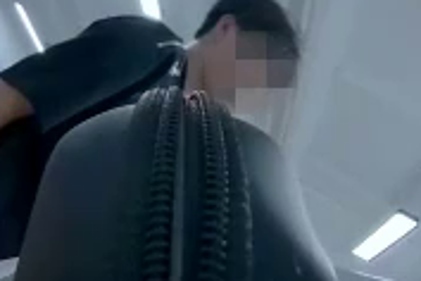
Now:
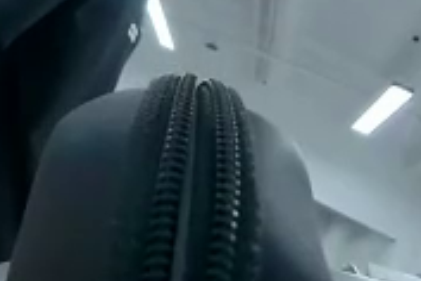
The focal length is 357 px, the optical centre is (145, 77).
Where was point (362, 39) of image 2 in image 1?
[371, 163]
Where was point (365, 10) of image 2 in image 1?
[376, 135]
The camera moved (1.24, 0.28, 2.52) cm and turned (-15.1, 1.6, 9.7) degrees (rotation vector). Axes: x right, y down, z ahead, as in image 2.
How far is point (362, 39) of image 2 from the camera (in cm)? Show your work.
Match in image 1: (371, 163)
Lens distortion: too large to triangulate
Estimated depth ≈ 290.4 cm
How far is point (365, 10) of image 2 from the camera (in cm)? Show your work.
Match in image 1: (376, 135)
Lens distortion: too large to triangulate
Estimated depth ≈ 266.8 cm
